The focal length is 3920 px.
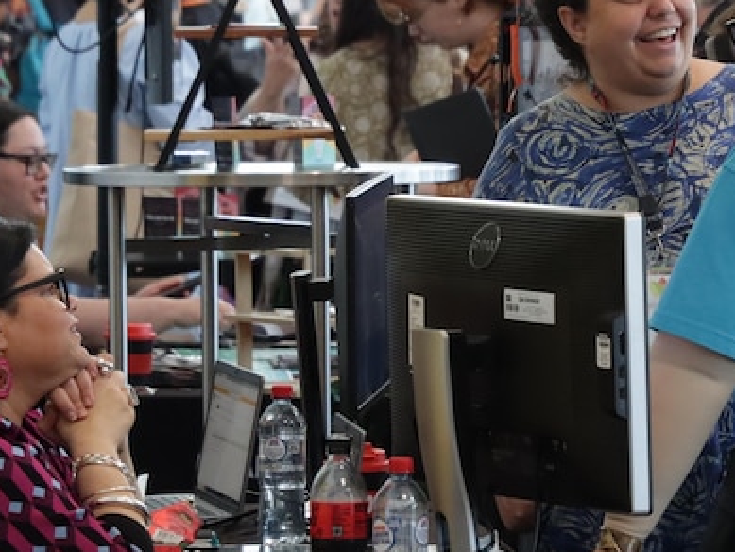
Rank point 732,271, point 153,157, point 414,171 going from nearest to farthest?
point 732,271
point 414,171
point 153,157

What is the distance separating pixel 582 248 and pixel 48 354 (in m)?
0.97

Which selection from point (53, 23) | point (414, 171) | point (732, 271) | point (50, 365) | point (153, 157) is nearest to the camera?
point (732, 271)

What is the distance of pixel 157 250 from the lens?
24.3 feet

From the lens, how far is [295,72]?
1154cm

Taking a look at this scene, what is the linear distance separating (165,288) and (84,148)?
4.96ft

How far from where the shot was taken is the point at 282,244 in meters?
7.42

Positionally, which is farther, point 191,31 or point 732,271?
point 191,31

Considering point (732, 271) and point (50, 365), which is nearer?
point (732, 271)

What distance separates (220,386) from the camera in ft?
20.5

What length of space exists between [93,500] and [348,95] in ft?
17.6

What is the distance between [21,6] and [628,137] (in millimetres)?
15053

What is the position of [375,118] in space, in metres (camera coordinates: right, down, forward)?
(0.02, -0.42, 10.37)

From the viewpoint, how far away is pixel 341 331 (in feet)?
17.3

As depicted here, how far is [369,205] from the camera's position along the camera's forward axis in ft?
17.8

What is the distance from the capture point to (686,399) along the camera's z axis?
173 inches

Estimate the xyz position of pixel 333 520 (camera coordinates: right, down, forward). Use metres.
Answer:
(-0.04, 0.29, 4.68)

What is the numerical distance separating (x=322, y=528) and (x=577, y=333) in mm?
503

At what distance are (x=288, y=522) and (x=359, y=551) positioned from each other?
972mm

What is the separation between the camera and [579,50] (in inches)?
220

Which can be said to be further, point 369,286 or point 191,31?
point 191,31

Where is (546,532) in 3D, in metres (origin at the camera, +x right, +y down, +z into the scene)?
(0.25, 0.35, 5.36)

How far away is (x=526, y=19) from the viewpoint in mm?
7537
